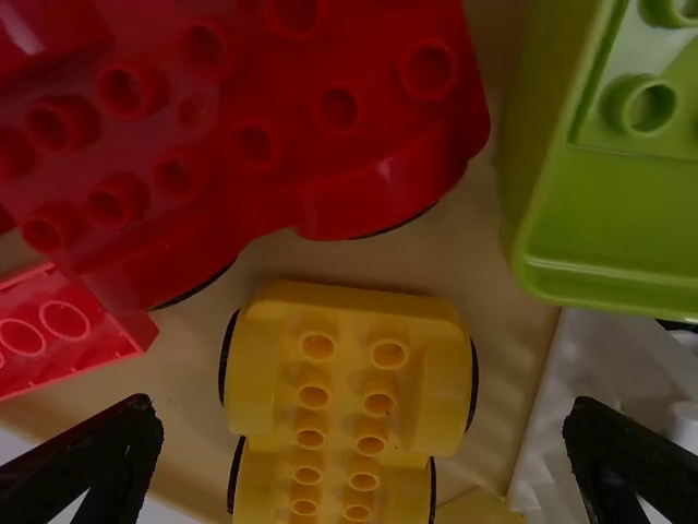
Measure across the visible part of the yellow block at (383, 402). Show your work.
Real span: about 5.5 cm
Endpoints: (225, 402), (469, 402)
Apparent span = 469 - 225 = 244 px
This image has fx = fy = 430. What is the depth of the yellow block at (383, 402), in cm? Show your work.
Depth = focal length * real span / apparent span = 430 * 5.5 / 244 = 9.7 cm
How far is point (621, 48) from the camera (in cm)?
6.8
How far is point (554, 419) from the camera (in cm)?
11.8
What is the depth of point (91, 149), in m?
0.076
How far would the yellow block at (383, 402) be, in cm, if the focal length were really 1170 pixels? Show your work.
Depth = focal length * real span / apparent span = 1170 * 5.5 / 244 = 26.4 cm
